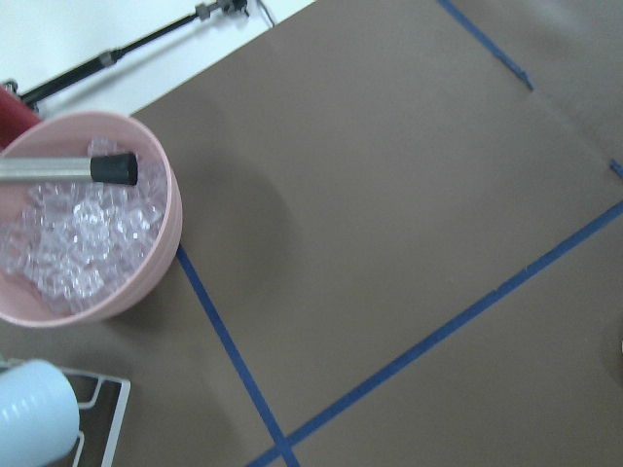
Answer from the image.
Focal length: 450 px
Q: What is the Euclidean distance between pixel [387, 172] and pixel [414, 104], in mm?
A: About 100 mm.
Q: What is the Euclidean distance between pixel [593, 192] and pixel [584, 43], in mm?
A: About 210 mm.
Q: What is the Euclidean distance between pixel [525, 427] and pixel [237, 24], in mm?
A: About 594 mm.
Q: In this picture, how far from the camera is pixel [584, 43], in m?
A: I'd estimate 0.545 m.
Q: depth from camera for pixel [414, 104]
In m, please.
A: Estimated at 0.552 m.
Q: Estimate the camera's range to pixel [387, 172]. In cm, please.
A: The camera is 52.0 cm from pixel [387, 172].
